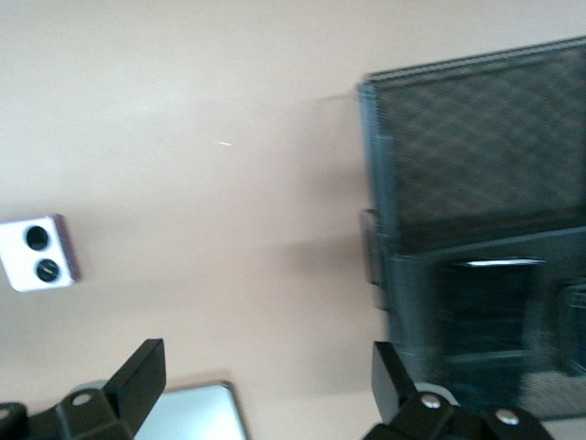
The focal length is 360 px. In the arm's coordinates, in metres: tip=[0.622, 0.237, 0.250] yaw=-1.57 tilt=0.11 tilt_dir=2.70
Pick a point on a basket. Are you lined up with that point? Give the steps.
Basket: pixel (476, 303)
Spot straight below the gripper: (294, 226)
Error right in the image ≈ 0.153 m
Error up in the image ≈ -0.034 m
Image right, in the arm's axes = (cos(yaw), sin(yaw)) = (cos(-1.57), sin(-1.57)) = (0.001, -1.000)
Image up, in the arm's axes = (-sin(yaw), cos(yaw)) = (1.000, 0.001)
Move = error right × image right + error up × image up = 0.153 × (0.001, -1.000) + (-0.034) × (1.000, 0.001) = (-0.034, -0.153) m
Target = tip + move = (0.622, 0.237) + (-0.034, -0.153) = (0.588, 0.084) m
Distance to move = √((-0.034)² + (-0.153)²) = 0.157 m
Lined up (within 0.02 m)? 0.157 ≥ 0.02, so no
